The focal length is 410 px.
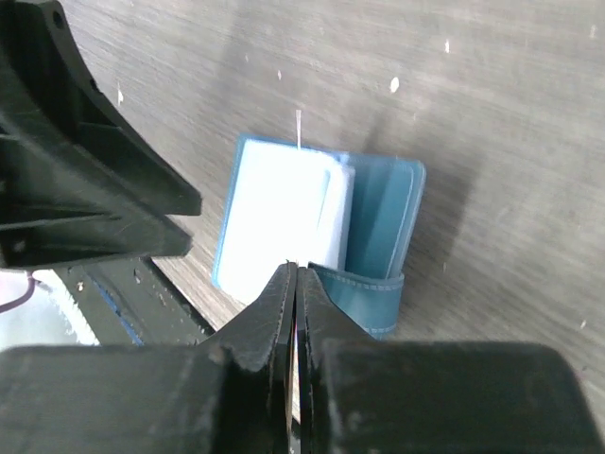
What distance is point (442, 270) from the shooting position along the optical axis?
18.8 centimetres

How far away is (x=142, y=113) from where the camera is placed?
0.35m

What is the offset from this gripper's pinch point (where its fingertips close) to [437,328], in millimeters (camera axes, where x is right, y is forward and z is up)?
(65, 39, -30)

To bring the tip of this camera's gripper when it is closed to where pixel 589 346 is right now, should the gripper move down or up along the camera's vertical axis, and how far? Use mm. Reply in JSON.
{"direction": "down", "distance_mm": 28}

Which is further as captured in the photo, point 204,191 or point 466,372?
point 204,191

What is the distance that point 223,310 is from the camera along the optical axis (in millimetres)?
280

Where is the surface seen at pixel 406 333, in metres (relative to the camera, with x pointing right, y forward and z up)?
(0.050, 0.198, -0.052)

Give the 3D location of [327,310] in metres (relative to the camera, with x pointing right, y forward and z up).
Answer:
(0.006, 0.098, -0.020)

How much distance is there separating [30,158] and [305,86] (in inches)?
5.76

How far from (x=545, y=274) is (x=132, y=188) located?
194 mm

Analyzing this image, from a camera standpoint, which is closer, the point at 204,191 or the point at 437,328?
the point at 437,328

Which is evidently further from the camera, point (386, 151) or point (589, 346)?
point (386, 151)

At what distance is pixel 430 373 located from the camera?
0.03 m

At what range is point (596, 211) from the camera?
0.15 meters

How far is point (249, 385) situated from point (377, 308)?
0.407ft

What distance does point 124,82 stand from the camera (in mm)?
372

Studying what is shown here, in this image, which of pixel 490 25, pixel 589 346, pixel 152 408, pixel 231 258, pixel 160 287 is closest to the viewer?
pixel 152 408

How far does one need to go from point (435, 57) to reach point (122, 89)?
29.5 centimetres

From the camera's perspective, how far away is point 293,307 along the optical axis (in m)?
0.10

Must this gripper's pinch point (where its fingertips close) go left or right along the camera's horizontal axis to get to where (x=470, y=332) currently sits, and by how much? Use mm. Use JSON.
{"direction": "right", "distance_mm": 77}

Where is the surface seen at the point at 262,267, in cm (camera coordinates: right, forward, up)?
(-2.3, 23.5, -2.3)

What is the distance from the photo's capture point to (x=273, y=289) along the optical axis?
114mm

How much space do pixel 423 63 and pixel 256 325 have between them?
0.532 ft

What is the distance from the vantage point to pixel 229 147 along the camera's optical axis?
11.05 inches

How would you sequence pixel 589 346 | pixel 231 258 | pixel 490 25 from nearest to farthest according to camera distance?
pixel 589 346 → pixel 490 25 → pixel 231 258

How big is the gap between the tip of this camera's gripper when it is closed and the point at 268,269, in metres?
0.08

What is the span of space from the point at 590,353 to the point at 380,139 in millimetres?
129
